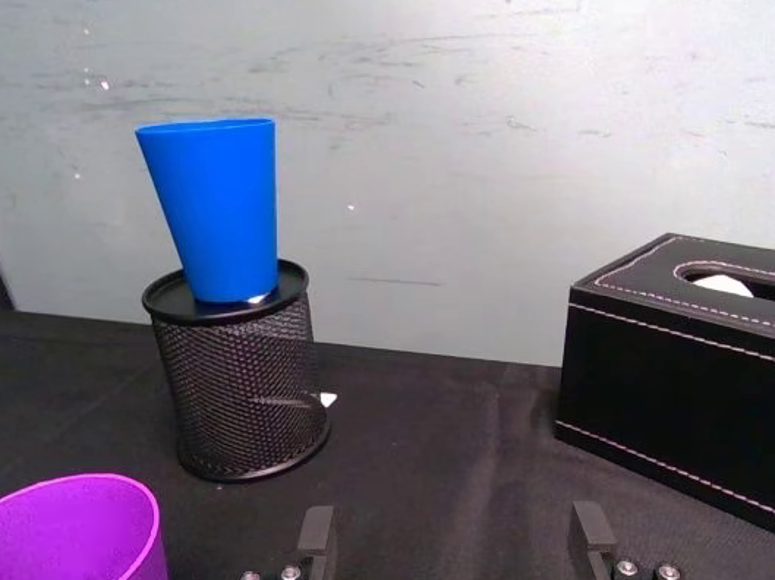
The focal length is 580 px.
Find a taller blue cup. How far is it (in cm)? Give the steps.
Location: (211, 167)
Opposite edges: (164, 212), (274, 209)
Size in pixels = sqrt((274 - 164)**2 + (212 - 209)**2) = 110 px
Actual size ~ 5.0 cm
Depth = focal length * actual size / size in pixels = 580 * 5.0 / 110 = 26.4 cm
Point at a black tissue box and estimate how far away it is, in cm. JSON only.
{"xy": [736, 399], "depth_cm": 25.8}
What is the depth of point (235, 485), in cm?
30.7
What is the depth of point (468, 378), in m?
0.402
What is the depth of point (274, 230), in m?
0.287
